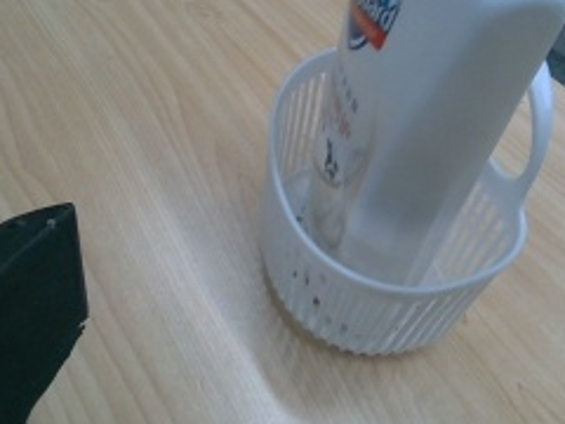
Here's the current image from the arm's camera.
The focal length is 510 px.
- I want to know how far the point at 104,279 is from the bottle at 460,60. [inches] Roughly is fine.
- 8 in.
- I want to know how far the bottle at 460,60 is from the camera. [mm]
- 131 mm.
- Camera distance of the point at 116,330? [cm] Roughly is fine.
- 26 cm.
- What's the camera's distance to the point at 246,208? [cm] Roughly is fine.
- 31 cm.
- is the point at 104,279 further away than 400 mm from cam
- No.
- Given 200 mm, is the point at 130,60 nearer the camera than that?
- No.
